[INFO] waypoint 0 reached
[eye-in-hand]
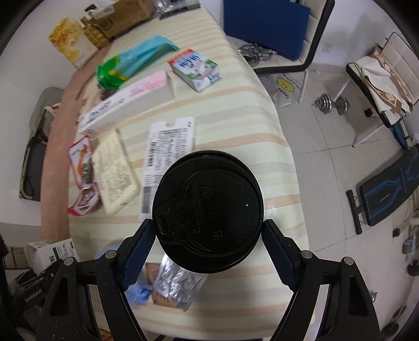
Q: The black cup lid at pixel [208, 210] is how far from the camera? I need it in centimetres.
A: 11.7 centimetres from the camera.
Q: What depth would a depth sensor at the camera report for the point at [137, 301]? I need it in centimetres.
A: I'd say 18.7 centimetres.
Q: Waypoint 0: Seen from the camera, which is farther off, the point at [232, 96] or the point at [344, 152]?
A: I'd go with the point at [344, 152].
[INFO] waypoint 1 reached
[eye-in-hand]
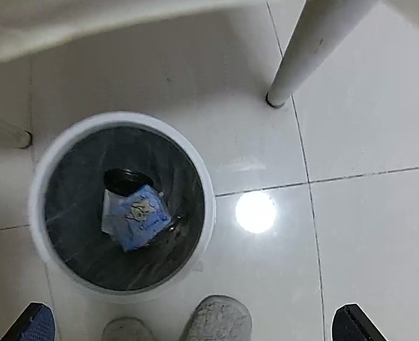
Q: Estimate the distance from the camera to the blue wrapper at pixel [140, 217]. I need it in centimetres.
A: The blue wrapper at pixel [140, 217] sits about 52.1 centimetres away.
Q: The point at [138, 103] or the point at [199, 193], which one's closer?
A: The point at [199, 193] is nearer the lens.
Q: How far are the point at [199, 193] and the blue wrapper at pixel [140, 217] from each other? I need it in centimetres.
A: Straight line: 14.0 centimetres.
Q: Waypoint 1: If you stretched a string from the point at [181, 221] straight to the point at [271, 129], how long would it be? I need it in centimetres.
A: It comes to 28.2 centimetres.
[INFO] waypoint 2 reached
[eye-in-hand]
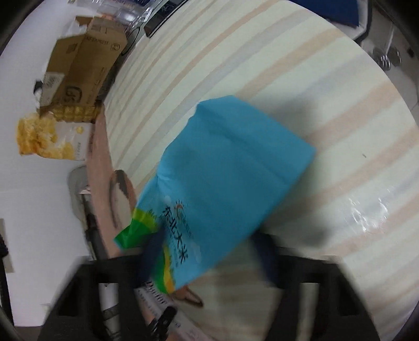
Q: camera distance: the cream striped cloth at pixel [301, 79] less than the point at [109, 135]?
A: yes
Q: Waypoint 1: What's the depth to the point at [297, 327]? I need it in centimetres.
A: The camera is 64.8 centimetres from the point at [297, 327].
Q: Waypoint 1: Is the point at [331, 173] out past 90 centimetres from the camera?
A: no
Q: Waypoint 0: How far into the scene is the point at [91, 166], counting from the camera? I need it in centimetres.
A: Somewhere near 24.6 centimetres.
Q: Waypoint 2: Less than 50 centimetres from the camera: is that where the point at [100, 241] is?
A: no
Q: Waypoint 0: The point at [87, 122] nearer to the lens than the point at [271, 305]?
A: no
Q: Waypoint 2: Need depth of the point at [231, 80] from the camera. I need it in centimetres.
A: Estimated at 11.0 centimetres.
